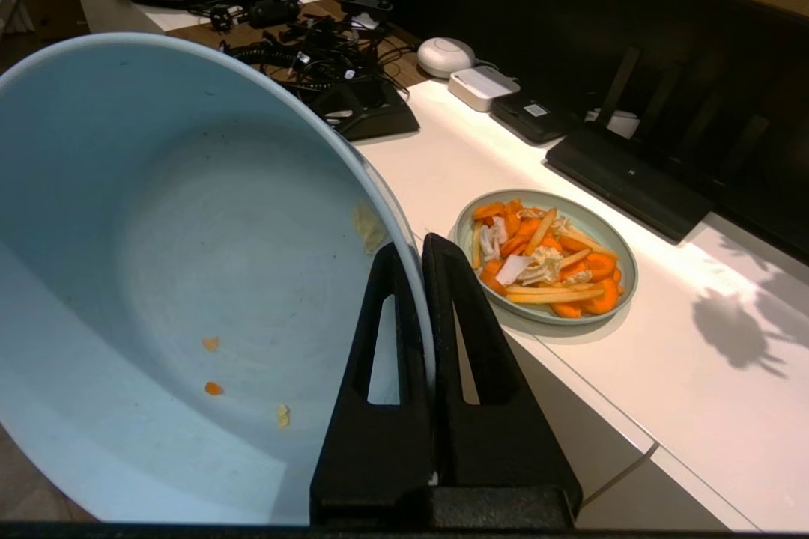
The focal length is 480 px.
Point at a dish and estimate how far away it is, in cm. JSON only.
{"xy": [565, 293], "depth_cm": 47.7}
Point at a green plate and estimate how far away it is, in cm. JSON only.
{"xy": [585, 219], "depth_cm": 57.0}
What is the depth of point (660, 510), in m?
0.42
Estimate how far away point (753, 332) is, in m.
0.51
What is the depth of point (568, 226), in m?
0.56
